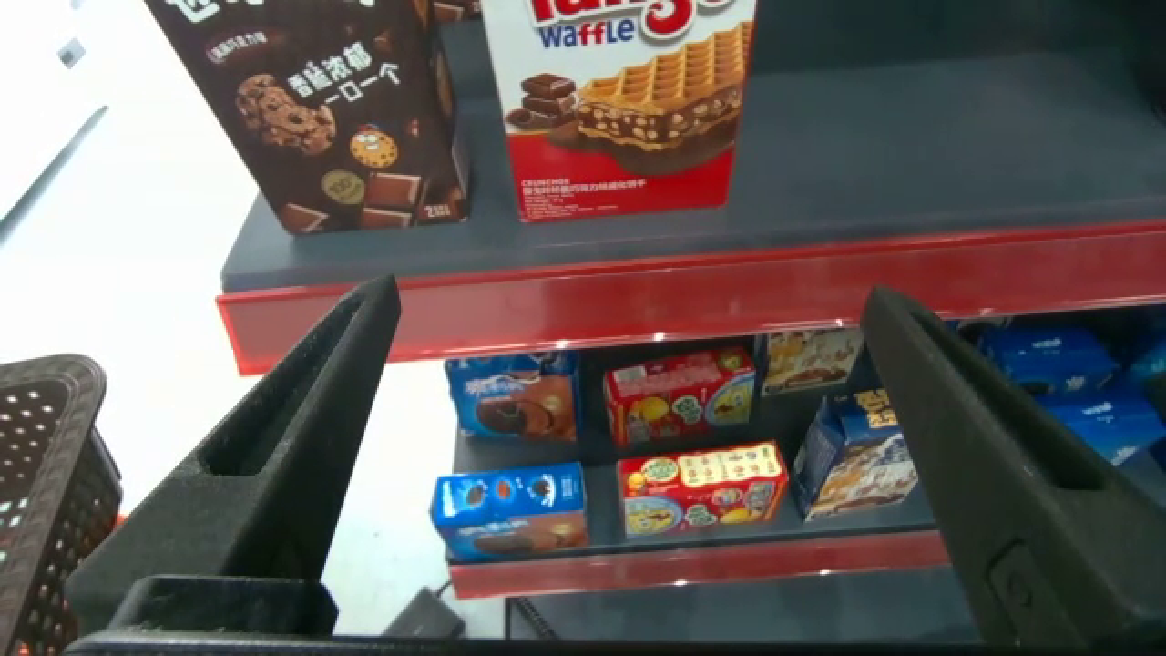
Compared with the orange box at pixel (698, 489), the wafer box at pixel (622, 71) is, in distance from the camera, closer.
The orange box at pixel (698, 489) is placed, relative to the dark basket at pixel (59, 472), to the right in this shot.
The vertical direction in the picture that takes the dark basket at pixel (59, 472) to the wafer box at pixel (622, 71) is up.
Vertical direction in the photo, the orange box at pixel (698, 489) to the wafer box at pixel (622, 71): up.
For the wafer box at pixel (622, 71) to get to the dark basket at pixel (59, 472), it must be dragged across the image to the left.
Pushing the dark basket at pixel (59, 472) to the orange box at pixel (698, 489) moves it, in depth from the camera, farther
